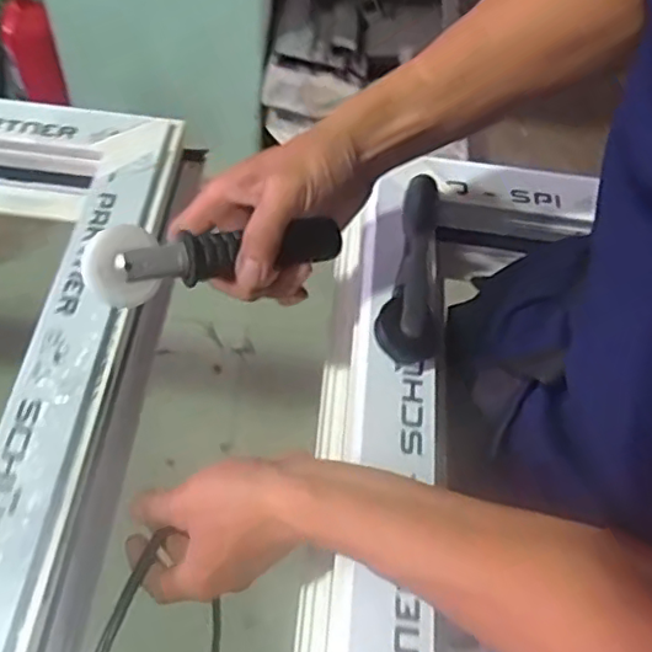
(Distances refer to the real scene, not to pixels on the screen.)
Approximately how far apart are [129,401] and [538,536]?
30.9 centimetres

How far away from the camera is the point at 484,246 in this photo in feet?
2.082

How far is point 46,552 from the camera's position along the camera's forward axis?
1.384 ft

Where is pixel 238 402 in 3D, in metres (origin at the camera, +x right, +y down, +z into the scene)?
(-0.182, 0.157, 1.433)

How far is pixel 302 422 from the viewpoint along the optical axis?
1.472 m

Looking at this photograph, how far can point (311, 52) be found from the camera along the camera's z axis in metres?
1.413

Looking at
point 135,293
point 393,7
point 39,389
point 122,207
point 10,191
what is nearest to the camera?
point 135,293

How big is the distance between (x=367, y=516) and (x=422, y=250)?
23.6 centimetres

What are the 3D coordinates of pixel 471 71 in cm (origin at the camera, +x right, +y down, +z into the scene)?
(8.9, -15.5, 41.6)

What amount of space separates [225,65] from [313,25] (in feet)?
0.679

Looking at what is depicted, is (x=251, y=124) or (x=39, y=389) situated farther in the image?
(x=251, y=124)

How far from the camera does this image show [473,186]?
59.8cm

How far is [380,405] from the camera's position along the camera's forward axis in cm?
48.4

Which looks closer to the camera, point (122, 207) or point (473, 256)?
point (122, 207)

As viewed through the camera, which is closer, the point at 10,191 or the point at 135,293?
the point at 135,293

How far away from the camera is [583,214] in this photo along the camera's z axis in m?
0.584

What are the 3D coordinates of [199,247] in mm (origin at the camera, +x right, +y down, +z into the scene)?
(-76, -47, 412)

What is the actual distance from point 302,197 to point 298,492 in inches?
6.53

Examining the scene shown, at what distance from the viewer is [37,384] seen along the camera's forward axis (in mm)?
463

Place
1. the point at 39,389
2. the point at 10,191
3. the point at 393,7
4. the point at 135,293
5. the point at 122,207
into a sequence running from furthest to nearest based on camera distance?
1. the point at 393,7
2. the point at 10,191
3. the point at 122,207
4. the point at 39,389
5. the point at 135,293

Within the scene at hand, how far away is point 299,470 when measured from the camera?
39.7 cm

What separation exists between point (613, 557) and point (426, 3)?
1465 mm
